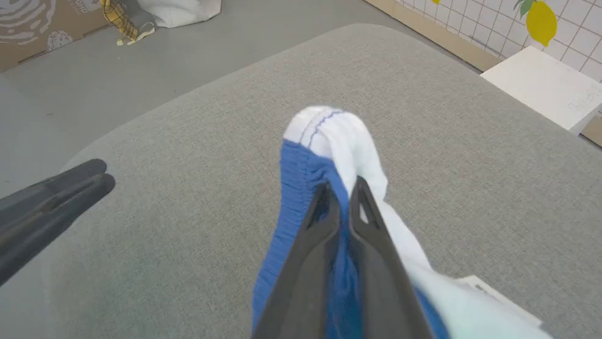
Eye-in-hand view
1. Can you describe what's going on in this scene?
Dark gripper fingers are holding up a bunched piece of blue and white fabric above a grey, rounded surface. A flat white item sits near the right edge, next to a white grid pattern with yellow lemons. Part of a brown printed box or cardboard shows in the top left corner.
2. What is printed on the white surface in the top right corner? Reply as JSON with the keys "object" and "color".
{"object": "lemon", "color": "yellow"}
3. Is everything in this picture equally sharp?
No, the things closest to the camera near the bottom look blurry, while the grey surface behind them is clearer.
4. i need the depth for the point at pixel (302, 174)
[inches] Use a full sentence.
Relative to the camera, the point at pixel (302, 174) sits at a depth of 4.1 inches.
